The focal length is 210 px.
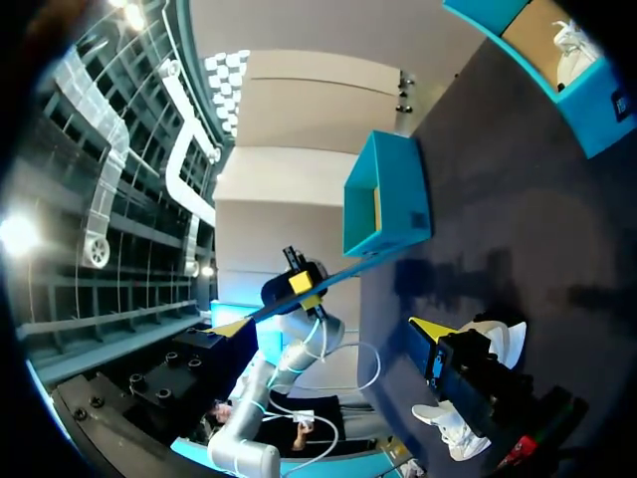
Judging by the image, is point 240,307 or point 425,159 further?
point 240,307

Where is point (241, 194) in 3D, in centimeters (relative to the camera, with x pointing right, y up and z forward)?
(-78.5, 43.4, 165.5)

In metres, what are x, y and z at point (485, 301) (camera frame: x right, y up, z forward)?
(0.271, -0.100, 0.290)

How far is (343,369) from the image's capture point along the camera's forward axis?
1875mm

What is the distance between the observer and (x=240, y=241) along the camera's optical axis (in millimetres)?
1797

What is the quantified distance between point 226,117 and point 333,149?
16.263 feet

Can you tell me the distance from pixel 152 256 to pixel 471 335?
641.0 centimetres

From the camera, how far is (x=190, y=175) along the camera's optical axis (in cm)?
505.6

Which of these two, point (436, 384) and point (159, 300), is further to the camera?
point (159, 300)

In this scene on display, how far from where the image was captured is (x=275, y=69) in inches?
61.94

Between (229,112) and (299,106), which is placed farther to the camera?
(229,112)

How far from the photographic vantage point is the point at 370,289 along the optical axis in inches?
34.36

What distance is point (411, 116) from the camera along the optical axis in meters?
1.839

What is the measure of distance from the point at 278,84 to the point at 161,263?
5.688 metres

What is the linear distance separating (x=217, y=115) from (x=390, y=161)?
6.597 metres

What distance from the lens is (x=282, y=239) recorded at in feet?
6.074

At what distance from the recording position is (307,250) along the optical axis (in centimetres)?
193.0
